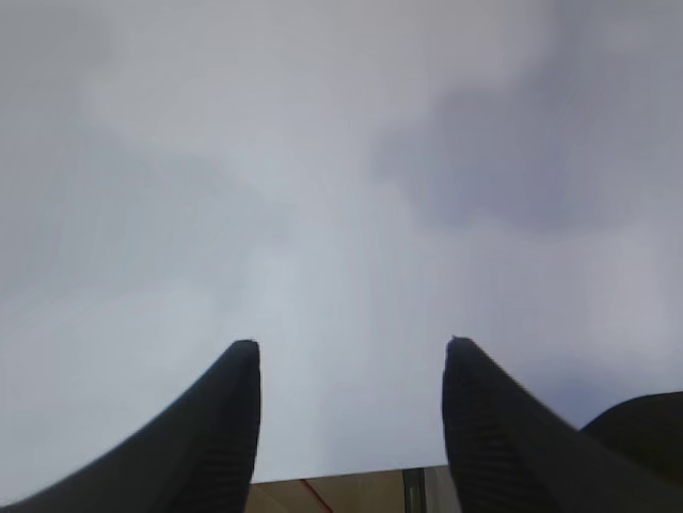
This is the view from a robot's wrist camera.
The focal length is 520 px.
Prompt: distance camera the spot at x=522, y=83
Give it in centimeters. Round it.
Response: Approximately 24cm.

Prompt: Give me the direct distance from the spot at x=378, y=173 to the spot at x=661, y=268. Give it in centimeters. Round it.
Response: Approximately 14cm.

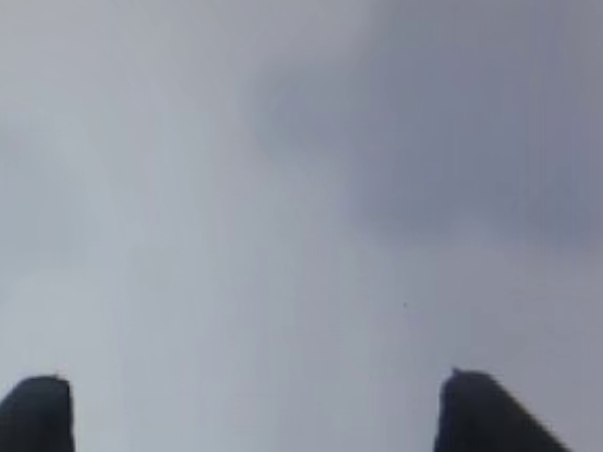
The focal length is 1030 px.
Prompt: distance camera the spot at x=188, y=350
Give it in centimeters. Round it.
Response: Approximately 26cm.

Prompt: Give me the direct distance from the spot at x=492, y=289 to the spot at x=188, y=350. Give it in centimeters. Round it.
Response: Approximately 8cm.

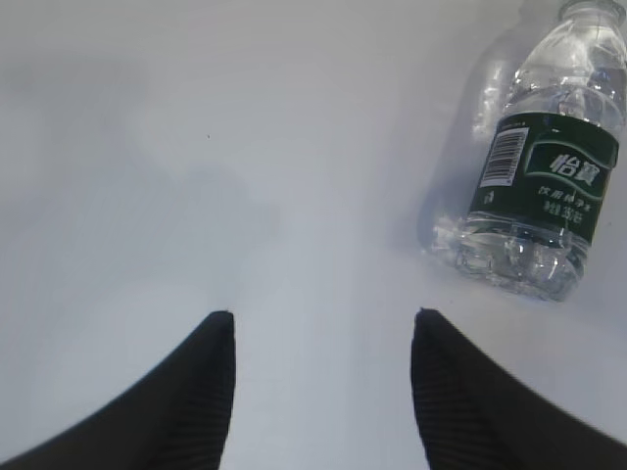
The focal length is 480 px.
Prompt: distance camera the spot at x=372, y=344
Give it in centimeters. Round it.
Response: Approximately 28cm.

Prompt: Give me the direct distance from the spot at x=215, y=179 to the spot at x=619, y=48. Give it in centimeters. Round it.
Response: Approximately 24cm.

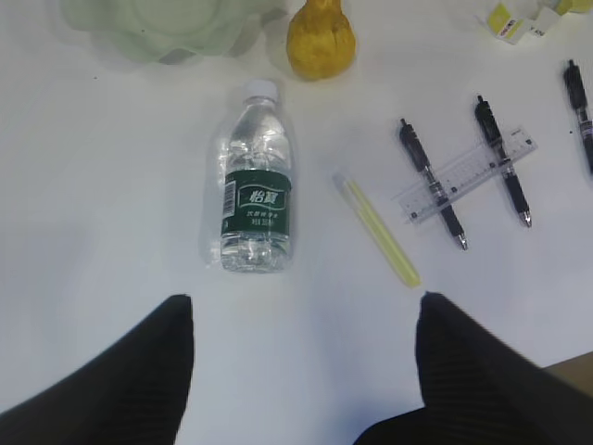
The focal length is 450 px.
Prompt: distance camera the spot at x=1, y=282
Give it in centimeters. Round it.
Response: Approximately 41cm.

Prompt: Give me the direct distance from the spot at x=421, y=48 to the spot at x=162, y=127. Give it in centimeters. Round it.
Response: Approximately 29cm.

